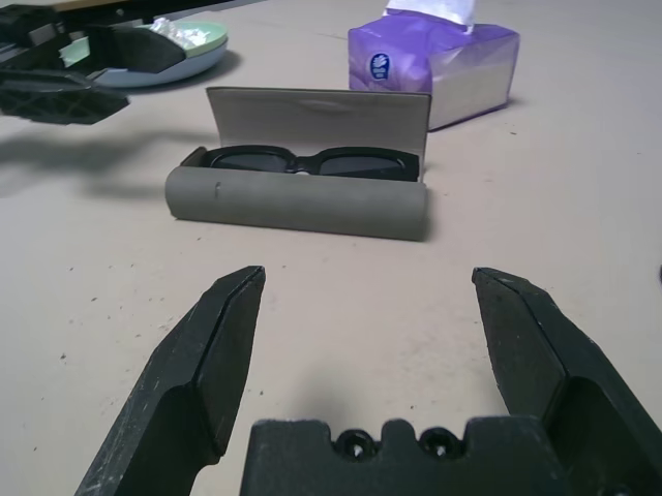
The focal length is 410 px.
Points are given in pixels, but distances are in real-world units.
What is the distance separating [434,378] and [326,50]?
0.50m

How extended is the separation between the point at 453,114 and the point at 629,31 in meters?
0.43

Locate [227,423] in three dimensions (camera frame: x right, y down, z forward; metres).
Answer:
(-0.022, 0.040, 0.091)

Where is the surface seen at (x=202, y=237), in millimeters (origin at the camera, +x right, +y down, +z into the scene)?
(-71, -4, 236)

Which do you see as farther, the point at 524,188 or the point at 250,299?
the point at 524,188

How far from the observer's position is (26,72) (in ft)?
0.81

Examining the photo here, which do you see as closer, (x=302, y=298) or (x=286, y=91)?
(x=302, y=298)

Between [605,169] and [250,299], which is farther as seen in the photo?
[605,169]

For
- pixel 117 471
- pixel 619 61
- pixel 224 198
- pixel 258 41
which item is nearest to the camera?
pixel 117 471

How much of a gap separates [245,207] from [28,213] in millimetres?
144

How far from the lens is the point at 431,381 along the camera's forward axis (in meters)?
0.16

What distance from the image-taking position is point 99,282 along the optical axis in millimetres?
207

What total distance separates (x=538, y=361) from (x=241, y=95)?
0.26 m

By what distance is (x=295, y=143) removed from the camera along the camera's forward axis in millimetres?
299

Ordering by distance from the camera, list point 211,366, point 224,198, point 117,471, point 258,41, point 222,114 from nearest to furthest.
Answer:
1. point 117,471
2. point 211,366
3. point 224,198
4. point 222,114
5. point 258,41

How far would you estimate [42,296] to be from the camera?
200mm

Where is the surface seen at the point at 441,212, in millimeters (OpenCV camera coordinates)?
(70, -20, 248)

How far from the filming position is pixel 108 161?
31.2 centimetres

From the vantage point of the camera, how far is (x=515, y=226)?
23.4 centimetres

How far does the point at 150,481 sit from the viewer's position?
68 mm

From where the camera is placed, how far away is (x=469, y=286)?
199mm

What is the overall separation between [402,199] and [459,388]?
0.334 feet

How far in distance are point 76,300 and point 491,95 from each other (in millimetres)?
347
